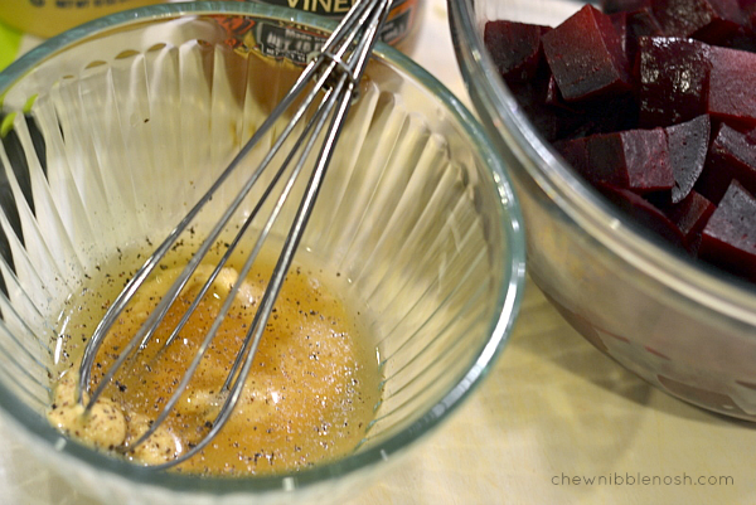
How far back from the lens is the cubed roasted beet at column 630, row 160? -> 27 cm
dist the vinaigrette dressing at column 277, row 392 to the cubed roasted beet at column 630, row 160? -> 11 cm
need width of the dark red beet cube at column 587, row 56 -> 2 cm
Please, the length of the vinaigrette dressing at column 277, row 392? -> 8 cm
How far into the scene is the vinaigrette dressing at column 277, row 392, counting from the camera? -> 28 cm
